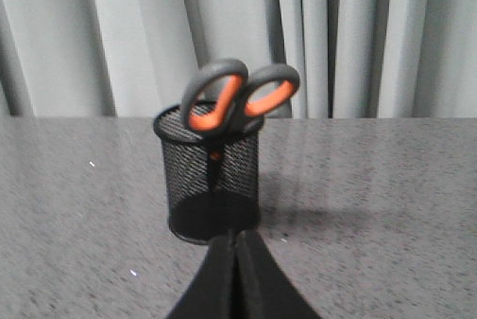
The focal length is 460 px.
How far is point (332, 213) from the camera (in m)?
0.408
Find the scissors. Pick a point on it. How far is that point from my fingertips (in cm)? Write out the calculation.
Where the fingertips would meet: at (239, 270), depth: about 11.7 cm
Scissors: at (236, 112), depth: about 31.1 cm
Forward = object depth - fingertip depth = 31.1 - 11.7 = 19.4 cm
Right of the fingertips: about -0.1 cm
Down from the fingertips: about -5.4 cm
Distance = sqrt(forward^2 + right^2 + down^2) = sqrt(19.4^2 + (-0.1)^2 + (-5.4)^2) = 20.1 cm
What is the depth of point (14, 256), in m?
0.370
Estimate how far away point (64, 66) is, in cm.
63.1
